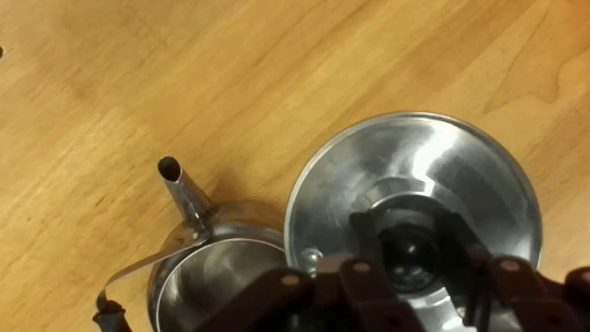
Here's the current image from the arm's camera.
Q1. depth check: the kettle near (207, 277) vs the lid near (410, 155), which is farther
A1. kettle

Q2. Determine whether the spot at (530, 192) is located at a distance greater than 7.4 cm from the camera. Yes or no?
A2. yes

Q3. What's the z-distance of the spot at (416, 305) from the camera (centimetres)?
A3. 16.9

